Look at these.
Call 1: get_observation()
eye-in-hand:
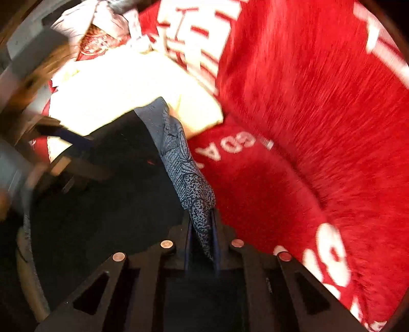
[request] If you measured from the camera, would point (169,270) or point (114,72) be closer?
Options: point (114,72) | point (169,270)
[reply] point (169,270)
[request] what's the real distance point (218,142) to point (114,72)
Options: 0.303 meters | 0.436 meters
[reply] 0.303 meters
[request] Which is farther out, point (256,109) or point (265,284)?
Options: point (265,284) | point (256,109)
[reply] point (256,109)
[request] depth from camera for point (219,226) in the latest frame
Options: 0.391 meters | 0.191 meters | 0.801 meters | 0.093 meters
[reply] 0.093 meters
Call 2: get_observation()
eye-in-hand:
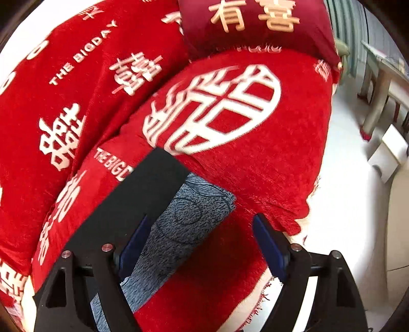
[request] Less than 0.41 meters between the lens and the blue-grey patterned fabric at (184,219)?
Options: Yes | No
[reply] Yes
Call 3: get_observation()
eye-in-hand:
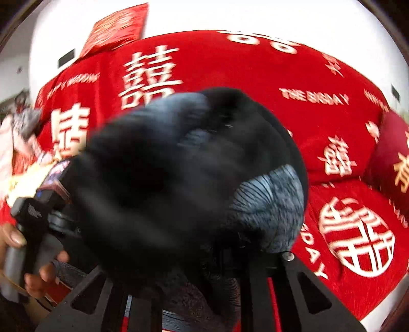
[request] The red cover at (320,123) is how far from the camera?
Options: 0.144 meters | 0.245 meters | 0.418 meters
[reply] 0.418 meters
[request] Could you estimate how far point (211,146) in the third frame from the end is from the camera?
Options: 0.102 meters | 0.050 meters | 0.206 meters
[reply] 0.206 meters
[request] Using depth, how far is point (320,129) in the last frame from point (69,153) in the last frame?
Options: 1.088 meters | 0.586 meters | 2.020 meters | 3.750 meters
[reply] 1.088 meters
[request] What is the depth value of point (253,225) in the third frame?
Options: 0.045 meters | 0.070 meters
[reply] 0.070 meters
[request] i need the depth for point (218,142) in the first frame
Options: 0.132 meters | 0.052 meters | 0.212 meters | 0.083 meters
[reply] 0.212 meters
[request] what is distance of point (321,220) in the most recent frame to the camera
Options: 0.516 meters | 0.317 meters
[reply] 0.317 meters
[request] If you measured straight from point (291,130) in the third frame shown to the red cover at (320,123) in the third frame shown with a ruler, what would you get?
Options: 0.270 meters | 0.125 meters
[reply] 0.125 meters
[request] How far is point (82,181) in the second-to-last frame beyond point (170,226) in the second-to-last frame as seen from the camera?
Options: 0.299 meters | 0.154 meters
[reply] 0.154 meters
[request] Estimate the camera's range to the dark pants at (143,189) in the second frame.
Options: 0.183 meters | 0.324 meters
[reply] 0.183 meters
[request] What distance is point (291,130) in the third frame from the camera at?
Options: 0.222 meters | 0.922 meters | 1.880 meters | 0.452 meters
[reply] 0.452 meters
